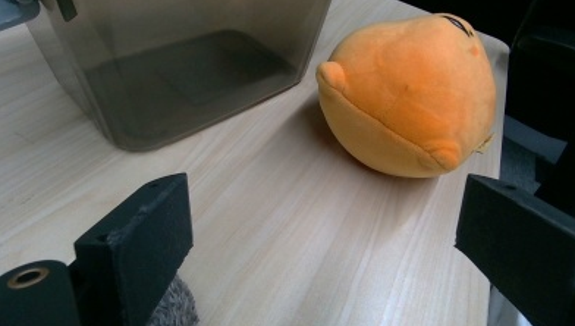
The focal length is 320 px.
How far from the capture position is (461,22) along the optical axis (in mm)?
225

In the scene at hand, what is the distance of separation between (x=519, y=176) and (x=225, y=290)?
4.980ft

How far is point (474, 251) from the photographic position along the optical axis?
0.289ft

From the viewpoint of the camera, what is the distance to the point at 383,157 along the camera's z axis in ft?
0.717

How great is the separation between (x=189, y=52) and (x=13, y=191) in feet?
0.456

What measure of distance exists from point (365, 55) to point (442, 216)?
0.438 feet

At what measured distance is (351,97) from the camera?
0.678 feet

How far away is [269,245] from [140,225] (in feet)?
0.458

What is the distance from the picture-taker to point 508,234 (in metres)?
0.076

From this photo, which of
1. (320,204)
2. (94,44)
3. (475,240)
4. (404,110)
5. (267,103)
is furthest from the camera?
(267,103)

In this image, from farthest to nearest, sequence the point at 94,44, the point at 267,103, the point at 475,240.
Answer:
the point at 267,103 > the point at 94,44 > the point at 475,240

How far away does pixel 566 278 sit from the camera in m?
0.062

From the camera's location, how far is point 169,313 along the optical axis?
0.131 metres

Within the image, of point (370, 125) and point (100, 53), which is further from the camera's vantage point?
point (370, 125)

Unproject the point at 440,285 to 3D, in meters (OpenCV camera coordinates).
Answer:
(0.099, 0.079, 0.200)

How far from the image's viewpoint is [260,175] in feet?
0.783

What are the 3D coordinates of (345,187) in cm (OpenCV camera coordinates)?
(4.5, 1.9, 24.3)

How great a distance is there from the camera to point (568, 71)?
40.4 cm

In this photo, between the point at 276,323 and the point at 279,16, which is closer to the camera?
the point at 276,323

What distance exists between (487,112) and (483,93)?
0.57 inches

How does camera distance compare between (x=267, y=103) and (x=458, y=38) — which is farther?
(x=267, y=103)

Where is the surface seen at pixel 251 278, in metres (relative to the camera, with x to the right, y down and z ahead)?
(-0.021, 0.068, 0.186)

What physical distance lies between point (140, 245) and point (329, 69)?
0.172 m
